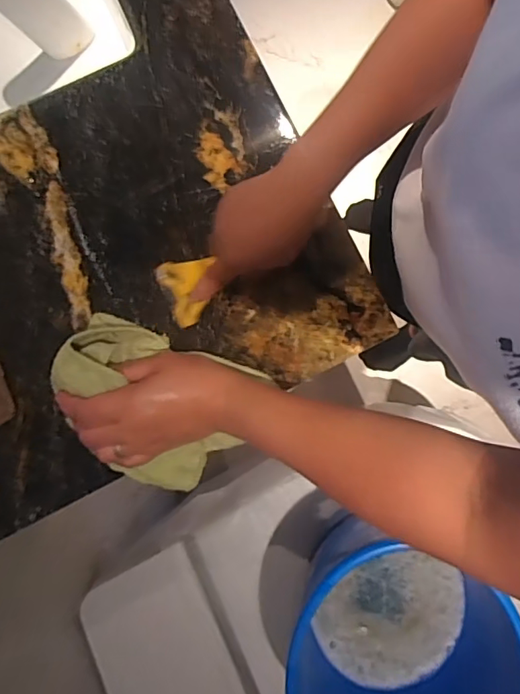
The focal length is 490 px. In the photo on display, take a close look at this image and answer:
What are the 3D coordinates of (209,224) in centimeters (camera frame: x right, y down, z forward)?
(-4.8, -12.4, 47.3)

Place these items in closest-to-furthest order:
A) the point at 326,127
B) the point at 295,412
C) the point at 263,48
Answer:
the point at 326,127
the point at 295,412
the point at 263,48

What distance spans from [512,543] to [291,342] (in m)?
0.246

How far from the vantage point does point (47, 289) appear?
49.8 centimetres

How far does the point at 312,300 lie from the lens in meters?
0.466

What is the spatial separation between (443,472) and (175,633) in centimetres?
68.4

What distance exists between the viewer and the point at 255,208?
0.377m

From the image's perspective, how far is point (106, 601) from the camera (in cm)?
87.0

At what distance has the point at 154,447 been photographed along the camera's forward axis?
1.466 feet

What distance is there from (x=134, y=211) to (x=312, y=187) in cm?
20.0

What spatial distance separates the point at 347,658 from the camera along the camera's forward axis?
0.780m

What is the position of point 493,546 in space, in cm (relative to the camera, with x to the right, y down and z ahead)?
(12.9, 10.1, 28.7)

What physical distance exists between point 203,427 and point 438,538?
0.201 metres

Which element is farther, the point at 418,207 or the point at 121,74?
the point at 121,74

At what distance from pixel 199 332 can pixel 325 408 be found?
15.3cm

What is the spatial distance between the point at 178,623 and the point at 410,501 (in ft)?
2.166

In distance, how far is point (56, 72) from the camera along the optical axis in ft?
2.047

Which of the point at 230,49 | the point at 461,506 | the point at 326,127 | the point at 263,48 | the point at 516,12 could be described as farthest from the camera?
the point at 263,48

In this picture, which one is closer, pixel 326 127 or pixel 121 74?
pixel 326 127

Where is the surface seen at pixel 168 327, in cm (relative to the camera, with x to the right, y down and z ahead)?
(-8.1, -2.8, 48.5)

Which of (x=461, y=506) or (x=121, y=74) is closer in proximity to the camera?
(x=461, y=506)

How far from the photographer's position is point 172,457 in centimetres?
47.7

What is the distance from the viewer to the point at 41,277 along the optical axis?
1.633 ft
